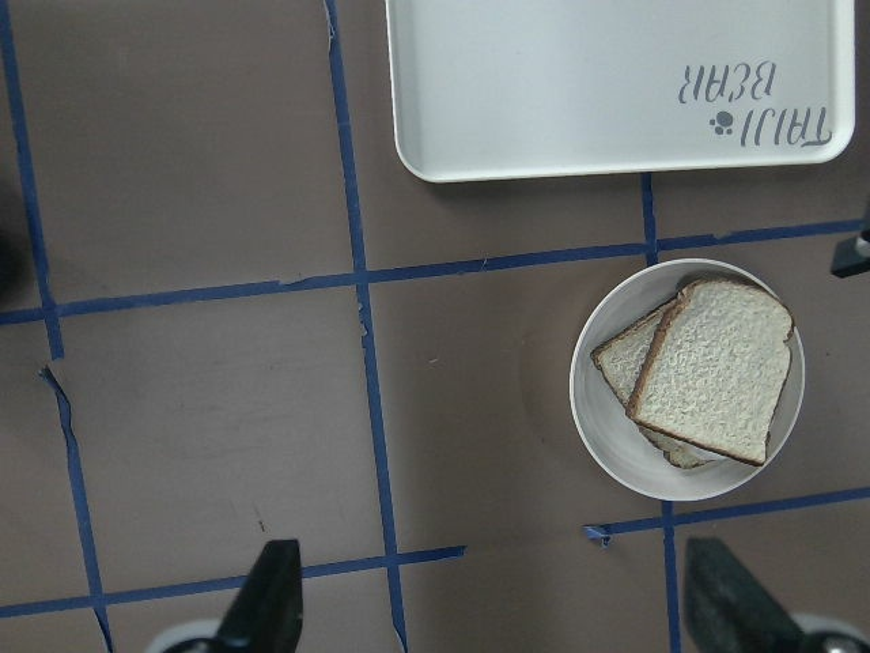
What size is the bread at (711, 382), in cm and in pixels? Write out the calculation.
Physical size ≈ 13.8 cm
Edge pixels: (692, 443), (744, 283)
Size in the image = √((744 − 692)² + (443 − 283)²) = 168 px
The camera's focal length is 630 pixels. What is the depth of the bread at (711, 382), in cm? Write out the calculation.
Distance from the camera = focal length × physical size / size in the image = 630 × 13.8 / 168 = 51.8 cm
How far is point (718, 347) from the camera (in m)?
0.508
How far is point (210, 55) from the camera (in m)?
0.482
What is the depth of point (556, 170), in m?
0.505
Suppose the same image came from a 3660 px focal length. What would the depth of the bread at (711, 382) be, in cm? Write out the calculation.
Distance from the camera = focal length × physical size / size in the image = 3660 × 13.8 / 168 = 300.6 cm
